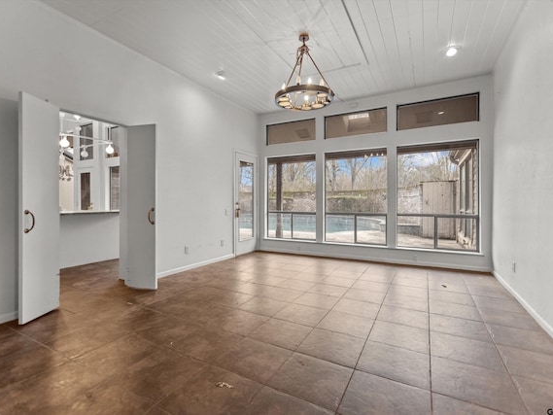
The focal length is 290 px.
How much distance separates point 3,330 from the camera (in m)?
2.68

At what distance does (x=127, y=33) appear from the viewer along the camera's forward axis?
3.69 metres

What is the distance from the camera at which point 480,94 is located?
519cm

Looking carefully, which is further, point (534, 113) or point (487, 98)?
point (487, 98)

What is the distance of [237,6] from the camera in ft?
10.5

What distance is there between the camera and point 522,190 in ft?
11.6

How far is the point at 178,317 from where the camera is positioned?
306 cm

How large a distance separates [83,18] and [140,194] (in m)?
2.25

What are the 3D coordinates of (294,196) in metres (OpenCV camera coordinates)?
(0.44, -0.26, 7.04)

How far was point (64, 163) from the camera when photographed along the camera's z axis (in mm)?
7794

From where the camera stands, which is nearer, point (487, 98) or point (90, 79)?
point (90, 79)

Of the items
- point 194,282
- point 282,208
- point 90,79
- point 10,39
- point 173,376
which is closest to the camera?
point 173,376

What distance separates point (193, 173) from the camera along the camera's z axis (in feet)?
17.2

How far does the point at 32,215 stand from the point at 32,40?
1897mm

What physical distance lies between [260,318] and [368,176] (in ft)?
14.0

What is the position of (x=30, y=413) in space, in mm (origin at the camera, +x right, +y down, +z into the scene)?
(-1424, 1191, 1626)

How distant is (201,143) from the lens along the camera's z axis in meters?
5.44

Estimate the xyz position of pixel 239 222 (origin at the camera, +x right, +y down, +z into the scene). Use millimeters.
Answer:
(-858, 336, 6581)

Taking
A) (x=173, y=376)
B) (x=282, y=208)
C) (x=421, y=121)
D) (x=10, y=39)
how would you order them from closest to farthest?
(x=173, y=376)
(x=10, y=39)
(x=421, y=121)
(x=282, y=208)

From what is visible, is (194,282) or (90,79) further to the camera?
(194,282)

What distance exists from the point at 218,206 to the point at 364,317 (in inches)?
147

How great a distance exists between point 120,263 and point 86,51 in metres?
3.01

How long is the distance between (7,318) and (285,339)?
2.86 metres
